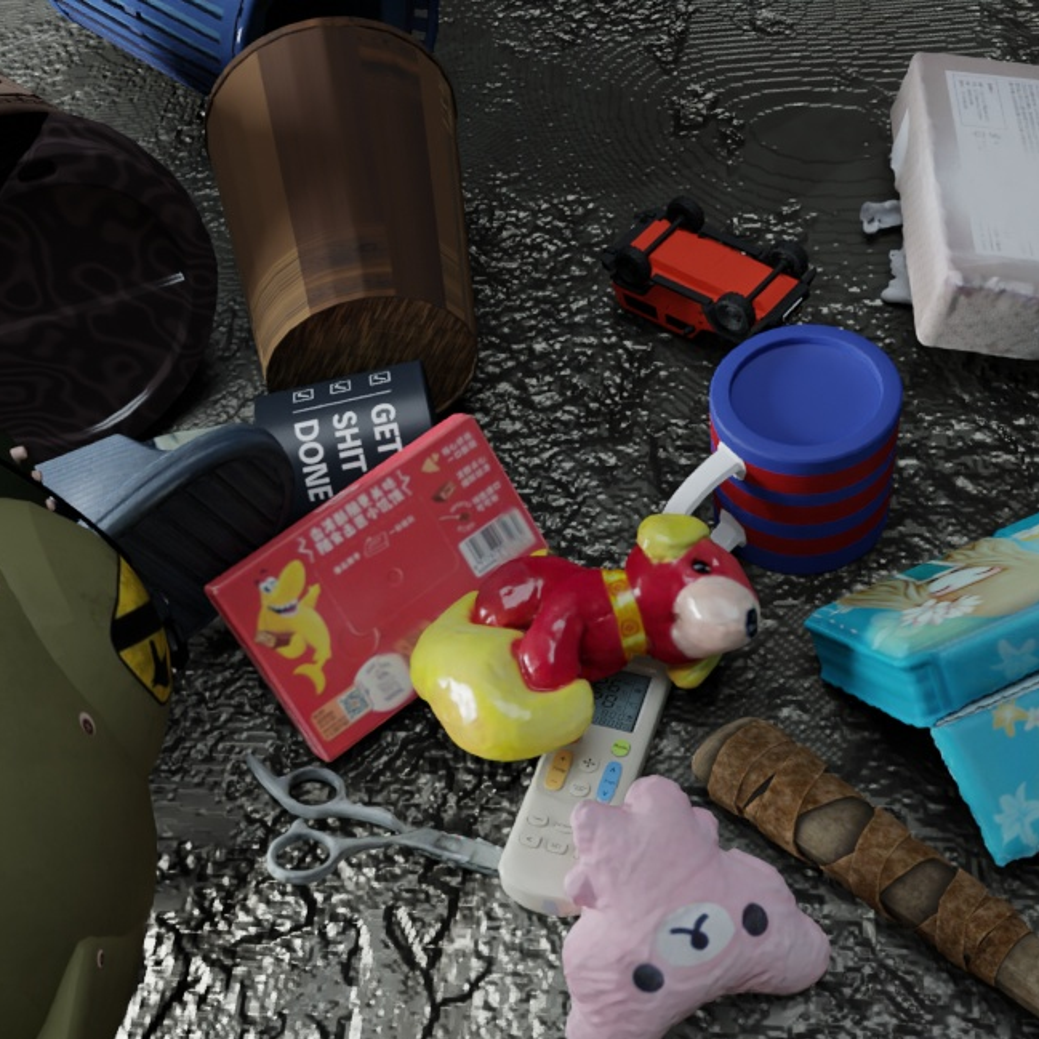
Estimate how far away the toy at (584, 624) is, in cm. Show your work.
Opposite edges: (429, 707), (738, 562)
True size ≈ 13.6 cm
Size in pixels = √((738 - 429)² + (707 - 562)²) = 341 px
Focal length ≈ 1470 px
Depth = focal length · true size / size in pixels = 1470 · 13.6 / 341 = 58.6 cm
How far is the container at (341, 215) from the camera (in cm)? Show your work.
Opposite edges: (318, 17), (353, 373)
True size ≈ 17.6 cm
Size in pixels = √((353 - 318)² + (373 - 17)²) = 358 px
Depth = focal length · true size / size in pixels = 1470 · 17.6 / 358 = 72.3 cm
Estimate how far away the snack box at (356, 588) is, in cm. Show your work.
Opposite edges: (261, 678), (519, 495)
True size ≈ 13.2 cm
Size in pixels = √((519 - 261)² + (678 - 495)²) = 316 px
Depth = focal length · true size / size in pixels = 1470 · 13.2 / 316 = 61.4 cm
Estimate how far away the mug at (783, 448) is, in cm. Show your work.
Opposite edges: (844, 329), (758, 566)
True size ≈ 10.6 cm
Size in pixels = √((844 - 758)² + (566 - 329)²) = 252 px
Depth = focal length · true size / size in pixels = 1470 · 10.6 / 252 = 61.8 cm
